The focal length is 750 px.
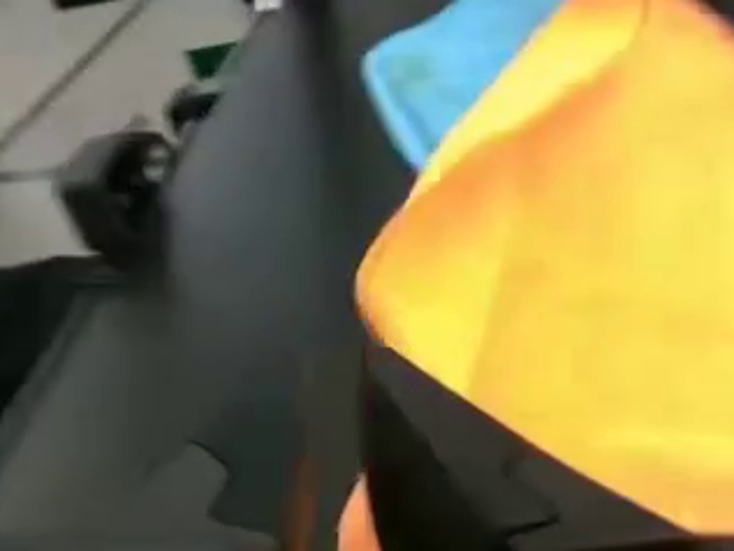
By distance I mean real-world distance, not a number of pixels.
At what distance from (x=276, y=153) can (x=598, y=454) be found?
0.252 meters

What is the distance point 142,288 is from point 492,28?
24.4 cm

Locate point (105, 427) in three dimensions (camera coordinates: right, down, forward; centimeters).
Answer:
(-10.4, 6.0, 28.9)

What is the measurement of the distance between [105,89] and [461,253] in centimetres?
278.7

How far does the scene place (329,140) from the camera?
16.81 inches

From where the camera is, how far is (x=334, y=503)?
0.812 ft

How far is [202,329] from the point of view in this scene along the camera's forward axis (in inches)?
12.70

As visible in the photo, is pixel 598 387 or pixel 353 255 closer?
pixel 598 387

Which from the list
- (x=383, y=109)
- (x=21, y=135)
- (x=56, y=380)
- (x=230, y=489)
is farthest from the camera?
(x=21, y=135)

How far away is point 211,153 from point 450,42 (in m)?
0.153

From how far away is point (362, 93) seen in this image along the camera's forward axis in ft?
1.516

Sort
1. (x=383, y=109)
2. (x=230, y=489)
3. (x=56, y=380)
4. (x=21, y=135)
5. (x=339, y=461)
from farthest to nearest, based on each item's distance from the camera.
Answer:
(x=21, y=135)
(x=383, y=109)
(x=56, y=380)
(x=339, y=461)
(x=230, y=489)

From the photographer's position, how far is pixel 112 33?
3.272m

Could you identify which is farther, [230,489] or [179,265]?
[179,265]

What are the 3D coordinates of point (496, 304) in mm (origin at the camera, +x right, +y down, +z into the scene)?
(48, 11, 299)

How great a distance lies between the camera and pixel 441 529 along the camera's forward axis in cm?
7.5

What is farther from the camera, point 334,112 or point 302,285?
point 334,112

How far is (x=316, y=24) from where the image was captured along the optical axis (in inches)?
22.25

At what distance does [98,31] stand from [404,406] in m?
3.642

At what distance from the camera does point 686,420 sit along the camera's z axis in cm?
25.1

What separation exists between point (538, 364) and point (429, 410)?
199 mm

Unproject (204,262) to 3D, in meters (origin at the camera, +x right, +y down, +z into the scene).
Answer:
(-0.080, -0.006, 0.359)

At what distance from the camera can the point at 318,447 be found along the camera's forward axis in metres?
0.266
